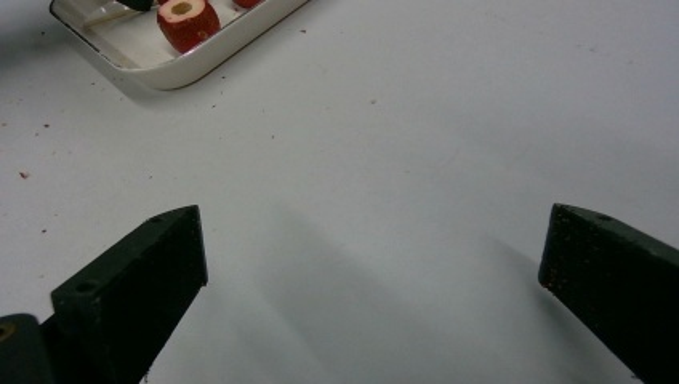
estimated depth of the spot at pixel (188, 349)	107 mm
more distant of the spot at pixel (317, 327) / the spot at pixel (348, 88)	The spot at pixel (348, 88)
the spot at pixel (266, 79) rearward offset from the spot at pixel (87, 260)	42 mm
